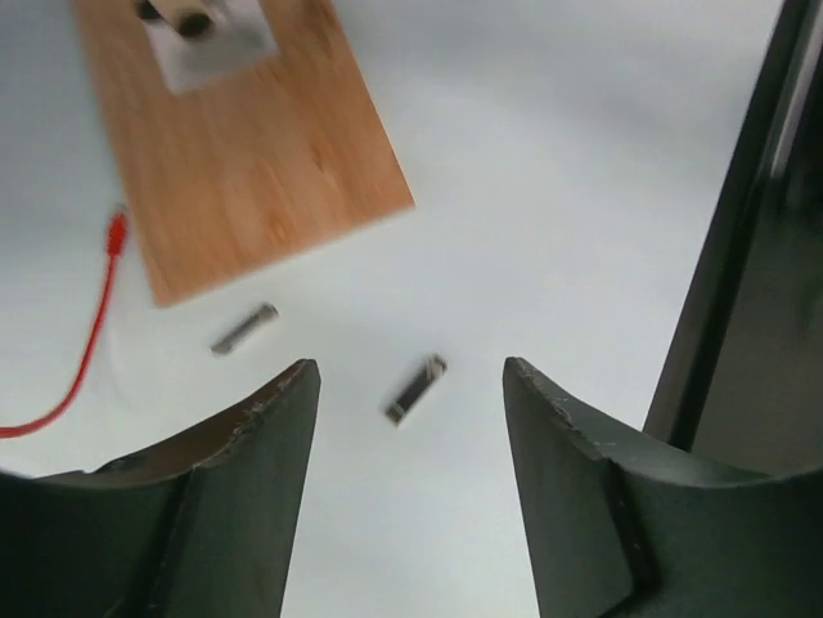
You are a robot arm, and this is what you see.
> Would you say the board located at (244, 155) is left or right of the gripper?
left
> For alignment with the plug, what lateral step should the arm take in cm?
left by 24.7
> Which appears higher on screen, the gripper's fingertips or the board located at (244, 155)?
the board located at (244, 155)
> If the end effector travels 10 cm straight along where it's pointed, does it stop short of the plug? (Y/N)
Y
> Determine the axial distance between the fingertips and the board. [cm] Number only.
28.1
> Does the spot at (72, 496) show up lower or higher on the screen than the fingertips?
lower
